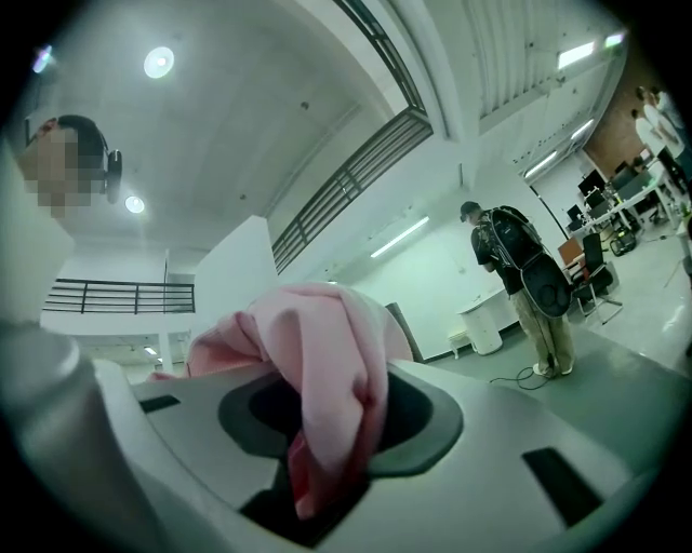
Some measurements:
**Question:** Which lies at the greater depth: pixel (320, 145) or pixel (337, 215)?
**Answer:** Pixel (320, 145)

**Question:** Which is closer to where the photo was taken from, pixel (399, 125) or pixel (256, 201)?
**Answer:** Pixel (399, 125)

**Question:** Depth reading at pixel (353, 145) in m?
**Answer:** About 4.30 meters

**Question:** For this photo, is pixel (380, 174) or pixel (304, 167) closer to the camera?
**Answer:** Pixel (380, 174)

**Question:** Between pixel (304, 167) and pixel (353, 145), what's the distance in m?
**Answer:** About 1.73 meters

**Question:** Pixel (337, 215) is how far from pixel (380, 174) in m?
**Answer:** About 0.96 meters

